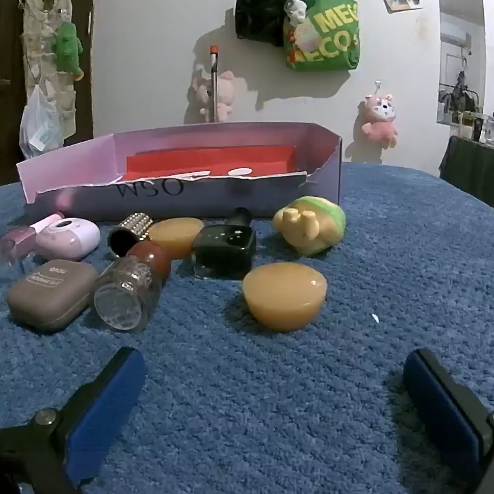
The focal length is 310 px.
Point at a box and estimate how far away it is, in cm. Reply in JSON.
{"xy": [201, 188], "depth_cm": 23.5}
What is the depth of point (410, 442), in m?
0.082
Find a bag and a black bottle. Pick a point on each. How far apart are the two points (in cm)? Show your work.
Bag: at (249, 9), depth ≈ 95.0 cm
Black bottle: at (223, 251), depth ≈ 16.6 cm
Gap across the image ≈ 101.7 cm
Depth gap = 95.0 - 16.6 = 78.4 cm
Total distance = √(gap across the image² + depth gap²) = √(101.7² + 78.4²) = 128.4 cm
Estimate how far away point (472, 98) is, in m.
1.221
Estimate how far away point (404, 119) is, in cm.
131.0
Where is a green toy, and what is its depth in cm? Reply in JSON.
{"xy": [68, 46], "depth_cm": 82.1}
